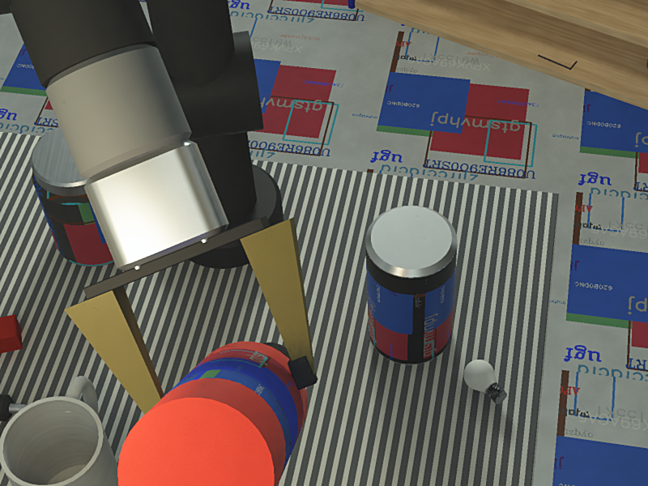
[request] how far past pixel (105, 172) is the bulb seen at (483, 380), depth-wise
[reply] 34.3 centimeters.
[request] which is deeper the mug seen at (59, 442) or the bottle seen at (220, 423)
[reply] The mug.
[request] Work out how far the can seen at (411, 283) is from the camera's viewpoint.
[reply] 84.0 centimeters.
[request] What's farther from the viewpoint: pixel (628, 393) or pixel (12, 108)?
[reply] Pixel (12, 108).
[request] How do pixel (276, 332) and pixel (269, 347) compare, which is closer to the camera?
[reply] Pixel (269, 347).
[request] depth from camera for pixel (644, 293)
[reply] 195.3 centimeters.
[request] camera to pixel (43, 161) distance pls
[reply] 93.6 centimeters.
